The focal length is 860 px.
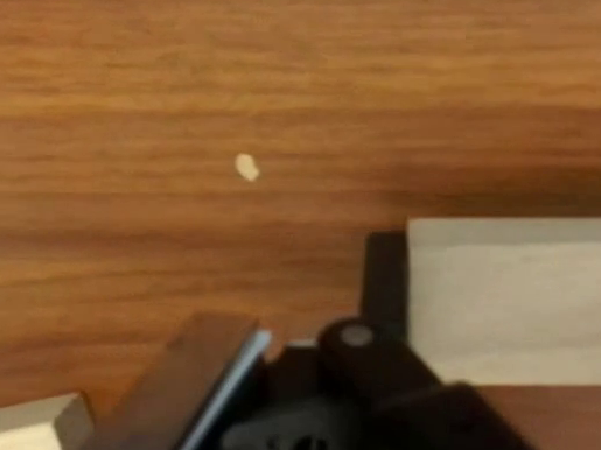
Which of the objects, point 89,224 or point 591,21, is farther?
point 89,224

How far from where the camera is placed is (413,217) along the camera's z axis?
0.577 feet

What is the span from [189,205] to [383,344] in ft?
0.257

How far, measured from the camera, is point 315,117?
0.175m

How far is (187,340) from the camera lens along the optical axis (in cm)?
12.2

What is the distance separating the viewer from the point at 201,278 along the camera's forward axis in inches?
7.49

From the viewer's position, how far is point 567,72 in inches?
6.34

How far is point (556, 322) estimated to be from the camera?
15.3 cm

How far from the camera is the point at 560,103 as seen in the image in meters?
0.163

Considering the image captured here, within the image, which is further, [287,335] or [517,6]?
[287,335]

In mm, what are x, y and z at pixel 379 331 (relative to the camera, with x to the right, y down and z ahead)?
(11, 15, 123)

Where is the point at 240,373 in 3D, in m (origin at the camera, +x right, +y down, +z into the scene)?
(-0.007, 0.019, 0.114)

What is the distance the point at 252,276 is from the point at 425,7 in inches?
2.67

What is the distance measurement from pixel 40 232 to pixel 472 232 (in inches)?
3.76

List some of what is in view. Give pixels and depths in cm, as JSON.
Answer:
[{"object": "rectangle", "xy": [575, 302], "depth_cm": 15.2}]

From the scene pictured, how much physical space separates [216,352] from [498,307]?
6.0 centimetres

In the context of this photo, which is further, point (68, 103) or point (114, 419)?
point (68, 103)

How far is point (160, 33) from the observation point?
17.8cm
